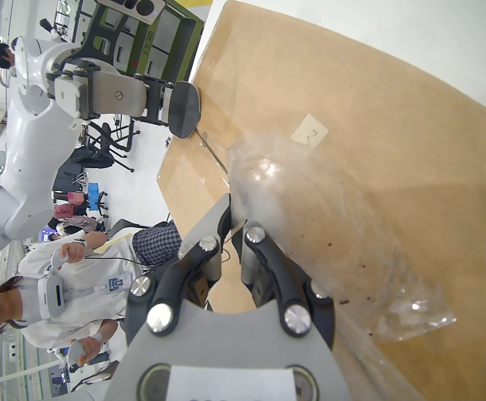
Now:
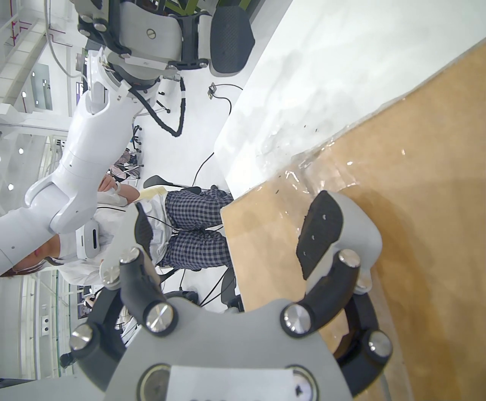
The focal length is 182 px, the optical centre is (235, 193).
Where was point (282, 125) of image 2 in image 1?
hidden
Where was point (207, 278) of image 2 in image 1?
hidden
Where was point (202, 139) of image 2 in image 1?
hidden
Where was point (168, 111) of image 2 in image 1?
[131, 170]
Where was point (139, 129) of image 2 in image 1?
[103, 195]
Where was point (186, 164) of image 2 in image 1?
[155, 215]
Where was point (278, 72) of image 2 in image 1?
hidden
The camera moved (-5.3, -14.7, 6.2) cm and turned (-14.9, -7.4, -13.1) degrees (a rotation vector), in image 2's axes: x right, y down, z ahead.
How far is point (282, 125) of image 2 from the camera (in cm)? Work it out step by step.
Match in image 1: hidden, so can't triangulate
Estimated depth ≈ 33.1 cm
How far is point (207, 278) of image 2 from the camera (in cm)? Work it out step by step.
Match in image 1: hidden, so can't triangulate
Estimated depth ≈ 156.5 cm
